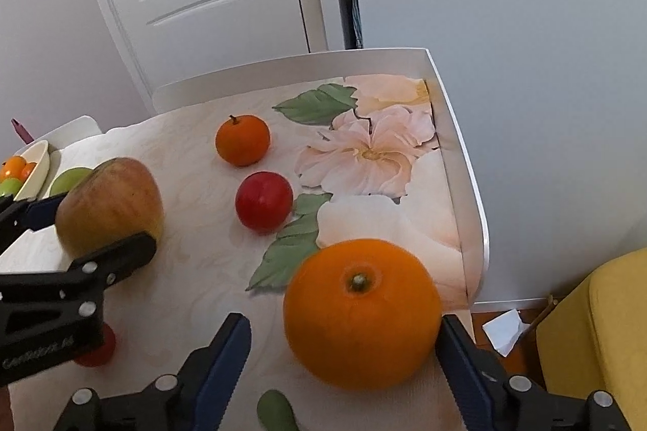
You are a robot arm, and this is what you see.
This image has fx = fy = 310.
Let's figure out how wide the large orange located at 360,304 is. 5.3 cm
Find the distance between the large brownish apple and the camera. 12.8 cm
What's the depth of the large orange located at 360,304 in this frame? 9.2 cm
What's the distance between the large orange located at 360,304 and the large brownish apple located at 116,202? 12.9 cm
